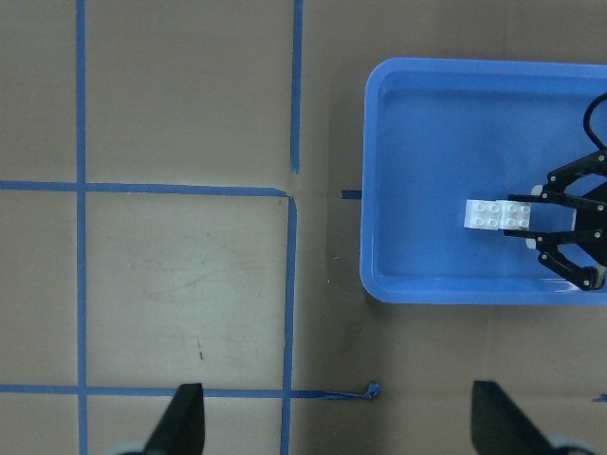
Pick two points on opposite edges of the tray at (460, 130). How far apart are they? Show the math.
True size ≈ 26.3 cm
Edges: (483, 302), (486, 61)
Apparent size = √((486 − 483)² + (302 − 61)²) = 241 px
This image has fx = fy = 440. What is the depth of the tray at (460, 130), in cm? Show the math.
Distance from the camera = focal length × true size / apparent size = 440 × 26.3 / 241 = 48.0 cm
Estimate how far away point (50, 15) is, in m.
0.485
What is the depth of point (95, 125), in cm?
49.6
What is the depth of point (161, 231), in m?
0.507
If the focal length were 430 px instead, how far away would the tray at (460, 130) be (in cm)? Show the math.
Distance from the camera = focal length × true size / apparent size = 430 × 26.3 / 241 = 46.9 cm
